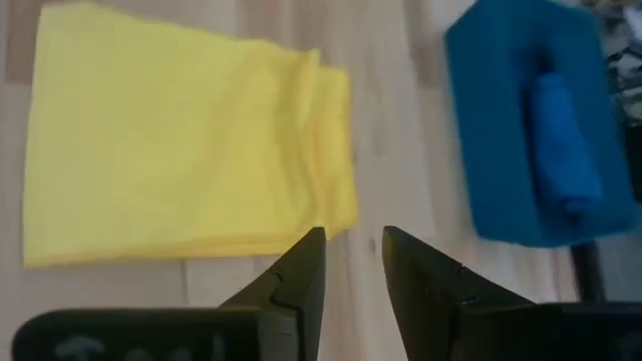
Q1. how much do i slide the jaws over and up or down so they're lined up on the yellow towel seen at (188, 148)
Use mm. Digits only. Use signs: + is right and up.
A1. [-99, +0]

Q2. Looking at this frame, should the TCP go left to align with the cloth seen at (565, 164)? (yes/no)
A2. No.

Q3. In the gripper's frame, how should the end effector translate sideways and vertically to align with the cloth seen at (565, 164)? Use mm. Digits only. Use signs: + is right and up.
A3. [+252, -49]

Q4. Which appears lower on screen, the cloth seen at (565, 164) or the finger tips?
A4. The finger tips.

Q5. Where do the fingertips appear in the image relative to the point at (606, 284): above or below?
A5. Above.

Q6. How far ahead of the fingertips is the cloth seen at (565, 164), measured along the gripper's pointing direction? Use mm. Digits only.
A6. 236

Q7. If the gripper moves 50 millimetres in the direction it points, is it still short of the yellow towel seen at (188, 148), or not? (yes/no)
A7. Yes.

